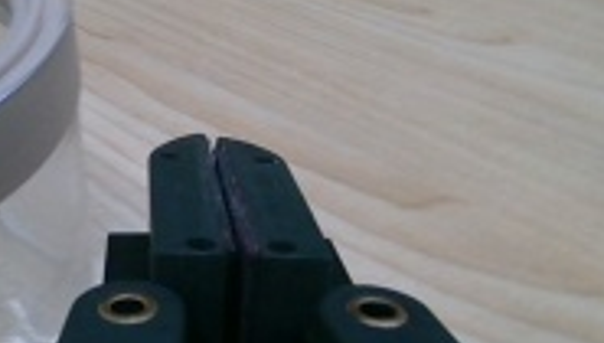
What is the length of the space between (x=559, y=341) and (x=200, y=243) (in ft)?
0.446

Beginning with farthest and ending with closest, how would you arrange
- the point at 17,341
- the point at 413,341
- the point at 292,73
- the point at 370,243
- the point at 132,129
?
the point at 292,73 → the point at 132,129 → the point at 370,243 → the point at 17,341 → the point at 413,341

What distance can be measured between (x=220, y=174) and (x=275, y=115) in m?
0.140

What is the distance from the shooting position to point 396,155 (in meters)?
0.234

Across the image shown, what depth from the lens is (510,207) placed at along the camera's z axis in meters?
0.224

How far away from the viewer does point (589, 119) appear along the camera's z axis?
261 millimetres

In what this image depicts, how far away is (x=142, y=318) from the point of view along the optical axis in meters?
0.069

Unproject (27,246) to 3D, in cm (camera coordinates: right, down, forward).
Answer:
(-7.4, 2.1, 18.4)

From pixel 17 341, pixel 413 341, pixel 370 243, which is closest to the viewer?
pixel 413 341

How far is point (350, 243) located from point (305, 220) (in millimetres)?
118

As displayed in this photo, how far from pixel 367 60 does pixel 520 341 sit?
0.120 m

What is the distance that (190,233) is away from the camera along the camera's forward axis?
3.21 inches

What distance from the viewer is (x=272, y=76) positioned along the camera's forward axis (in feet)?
0.838

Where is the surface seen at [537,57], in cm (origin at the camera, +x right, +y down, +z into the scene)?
(8.4, -4.2, 28.6)

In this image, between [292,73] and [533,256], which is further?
[292,73]

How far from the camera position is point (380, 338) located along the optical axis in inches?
2.77

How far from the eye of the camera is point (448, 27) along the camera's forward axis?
294 mm

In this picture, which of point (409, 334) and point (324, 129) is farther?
point (324, 129)

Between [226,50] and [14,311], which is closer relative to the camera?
[14,311]

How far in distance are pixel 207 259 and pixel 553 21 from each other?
10.33 inches

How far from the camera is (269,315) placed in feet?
0.258

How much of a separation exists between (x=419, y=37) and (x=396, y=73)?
27 millimetres

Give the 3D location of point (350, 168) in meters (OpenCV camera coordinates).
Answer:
(0.014, -0.001, 0.226)
